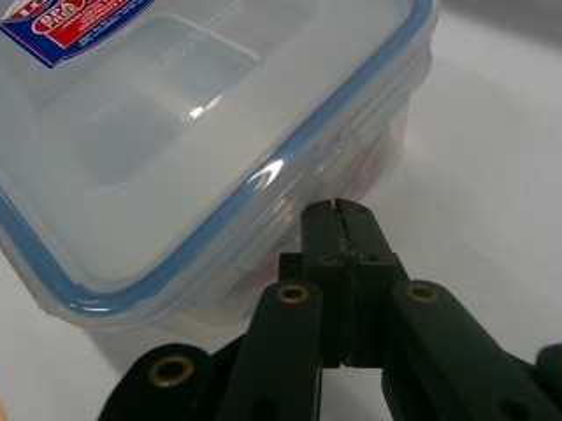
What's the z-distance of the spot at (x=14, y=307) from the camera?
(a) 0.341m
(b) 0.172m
b
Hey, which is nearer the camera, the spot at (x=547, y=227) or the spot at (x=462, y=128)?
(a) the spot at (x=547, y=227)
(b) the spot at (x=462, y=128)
a
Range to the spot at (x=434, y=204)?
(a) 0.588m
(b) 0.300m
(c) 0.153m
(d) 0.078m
c
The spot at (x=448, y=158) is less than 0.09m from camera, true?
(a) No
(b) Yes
a
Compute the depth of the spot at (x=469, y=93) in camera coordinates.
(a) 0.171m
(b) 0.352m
a
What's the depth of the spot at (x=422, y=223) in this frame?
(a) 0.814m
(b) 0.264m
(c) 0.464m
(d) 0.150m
d
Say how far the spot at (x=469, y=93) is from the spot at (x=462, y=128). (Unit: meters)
0.020m
